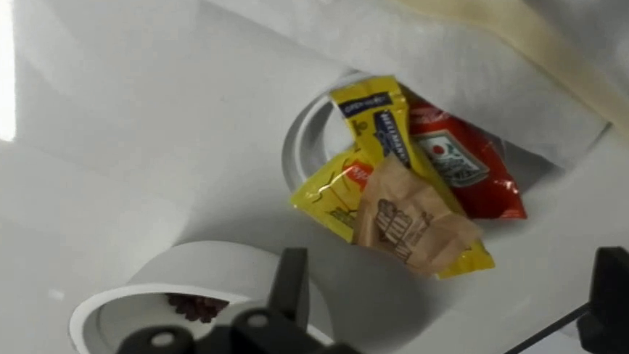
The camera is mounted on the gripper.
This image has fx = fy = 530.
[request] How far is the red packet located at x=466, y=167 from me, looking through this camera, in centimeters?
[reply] 21
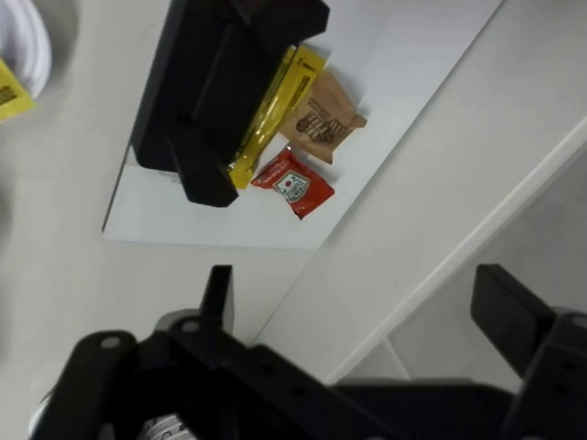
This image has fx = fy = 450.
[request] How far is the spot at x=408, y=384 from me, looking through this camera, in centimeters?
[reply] 10
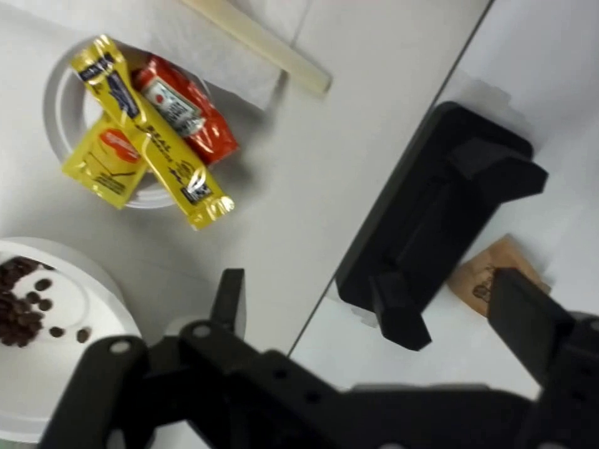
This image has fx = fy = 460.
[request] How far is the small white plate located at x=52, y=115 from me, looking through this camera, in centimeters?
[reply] 25
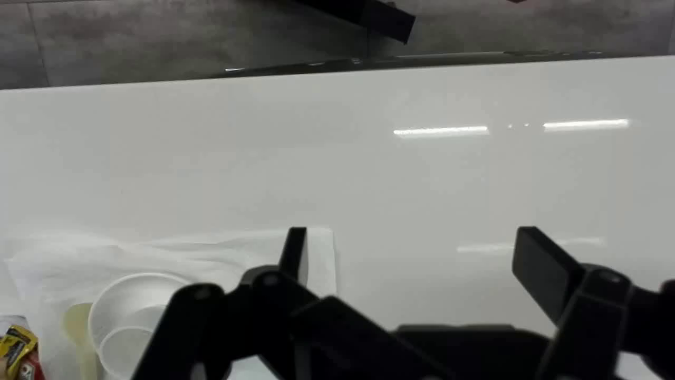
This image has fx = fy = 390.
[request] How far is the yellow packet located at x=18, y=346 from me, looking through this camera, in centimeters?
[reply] 36
